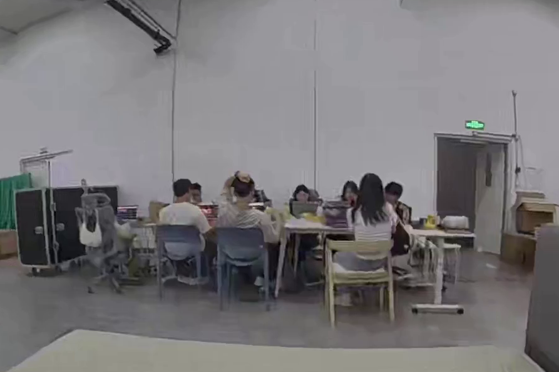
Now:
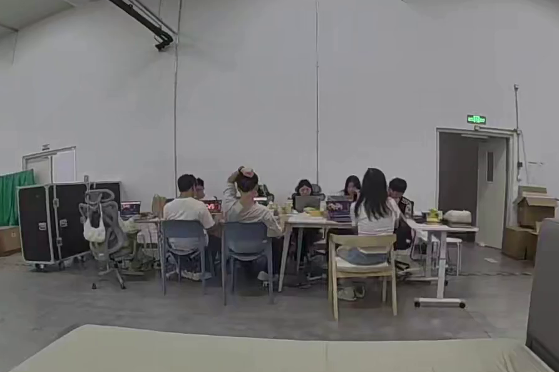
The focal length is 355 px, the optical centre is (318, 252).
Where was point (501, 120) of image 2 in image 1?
[499, 126]
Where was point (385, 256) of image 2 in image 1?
[382, 262]
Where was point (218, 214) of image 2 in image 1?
[214, 219]
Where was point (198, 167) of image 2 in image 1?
[195, 172]
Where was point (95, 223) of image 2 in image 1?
[91, 227]
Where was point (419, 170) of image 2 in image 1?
[415, 176]
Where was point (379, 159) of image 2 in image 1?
[374, 163]
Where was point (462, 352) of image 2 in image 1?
[460, 359]
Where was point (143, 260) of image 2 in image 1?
[140, 265]
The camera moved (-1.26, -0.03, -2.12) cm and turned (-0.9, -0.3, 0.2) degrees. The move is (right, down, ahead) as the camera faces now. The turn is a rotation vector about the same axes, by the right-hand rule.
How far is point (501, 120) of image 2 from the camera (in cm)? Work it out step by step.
In image 1: (499, 126)
Lens distortion: too large to triangulate
Depth by eye ≈ 558.6 cm
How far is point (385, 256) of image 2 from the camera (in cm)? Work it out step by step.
In image 1: (382, 262)
Lens distortion: small
Without the rotation = (382, 262) rotated by (0.9, 0.3, -0.2) degrees = (384, 256)
Disparity in x = 384 − 385 = -1 px, too small to triangulate
Depth by eye ≈ 298.1 cm
